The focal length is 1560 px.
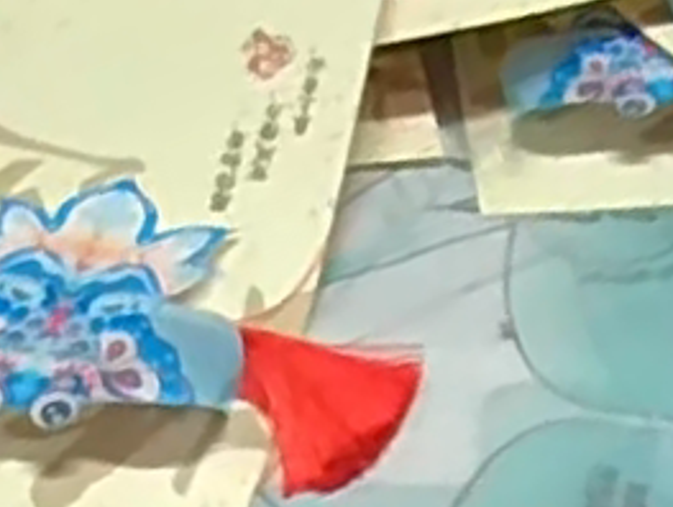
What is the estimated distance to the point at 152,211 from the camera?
629 millimetres

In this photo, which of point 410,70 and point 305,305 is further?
point 410,70

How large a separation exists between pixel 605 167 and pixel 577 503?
21.4cm

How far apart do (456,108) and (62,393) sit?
0.275 m

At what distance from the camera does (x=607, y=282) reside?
631 mm

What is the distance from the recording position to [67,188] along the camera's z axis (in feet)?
2.138

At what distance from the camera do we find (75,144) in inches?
26.09

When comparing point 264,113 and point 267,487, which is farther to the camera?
point 264,113

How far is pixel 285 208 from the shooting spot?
64.1 centimetres

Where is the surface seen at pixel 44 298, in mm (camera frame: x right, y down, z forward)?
(-110, 17, 587)

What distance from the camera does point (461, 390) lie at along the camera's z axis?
22.59 inches

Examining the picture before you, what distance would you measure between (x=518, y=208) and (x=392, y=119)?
82 mm

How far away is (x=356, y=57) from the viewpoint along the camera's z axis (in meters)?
0.679

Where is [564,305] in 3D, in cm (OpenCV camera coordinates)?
(9.0, 2.1, 61.6)

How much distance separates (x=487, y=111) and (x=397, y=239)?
0.359 feet

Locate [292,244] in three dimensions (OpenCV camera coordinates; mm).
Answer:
(-18, -4, 629)

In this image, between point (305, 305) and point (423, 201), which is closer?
point (305, 305)

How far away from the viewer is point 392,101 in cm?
74.7

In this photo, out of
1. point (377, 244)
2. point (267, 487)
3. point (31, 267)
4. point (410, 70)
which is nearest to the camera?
point (267, 487)

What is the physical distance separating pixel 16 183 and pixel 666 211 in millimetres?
276

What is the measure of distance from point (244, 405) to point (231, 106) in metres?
0.157

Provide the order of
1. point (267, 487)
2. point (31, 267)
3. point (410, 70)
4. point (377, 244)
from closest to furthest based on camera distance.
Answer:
1. point (267, 487)
2. point (31, 267)
3. point (377, 244)
4. point (410, 70)

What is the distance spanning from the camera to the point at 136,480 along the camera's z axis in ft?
1.784
